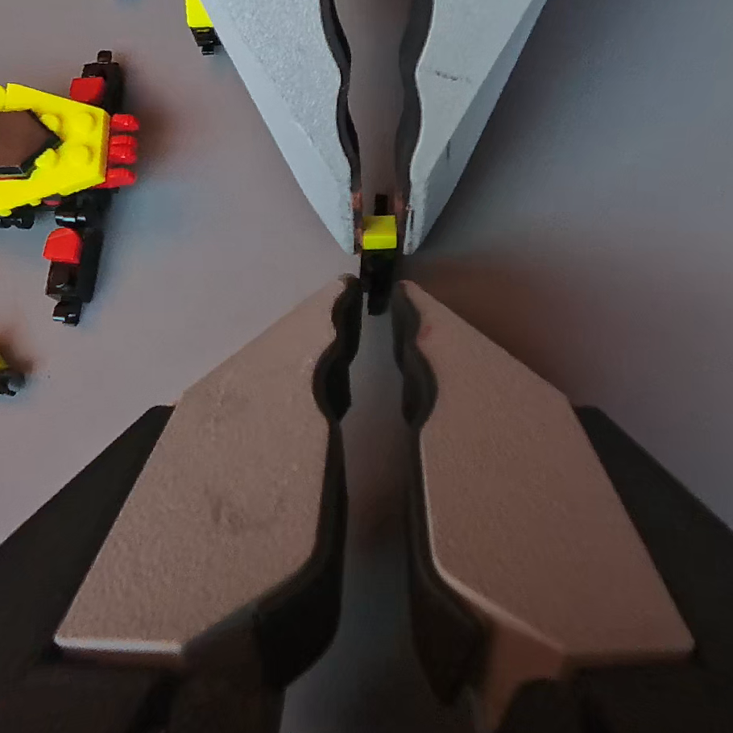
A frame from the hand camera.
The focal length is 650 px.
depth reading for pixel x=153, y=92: 6.9in
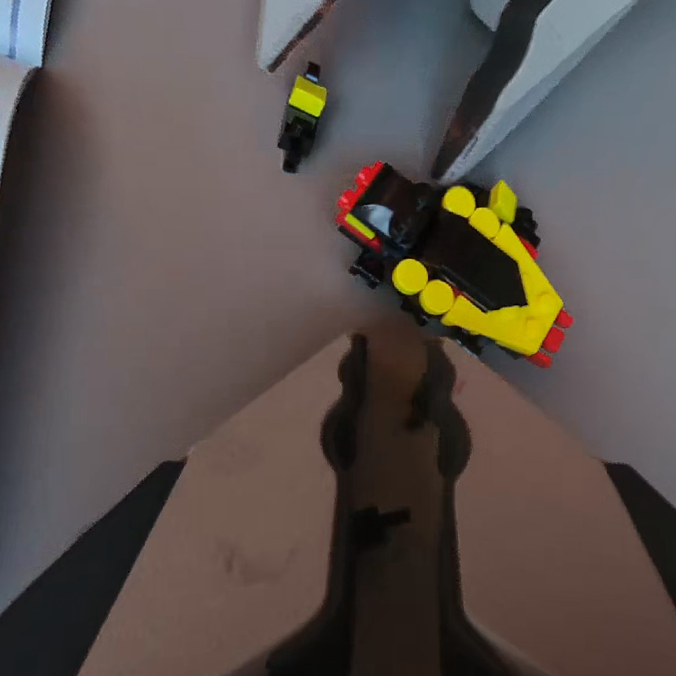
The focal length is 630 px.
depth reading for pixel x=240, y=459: 3.7in
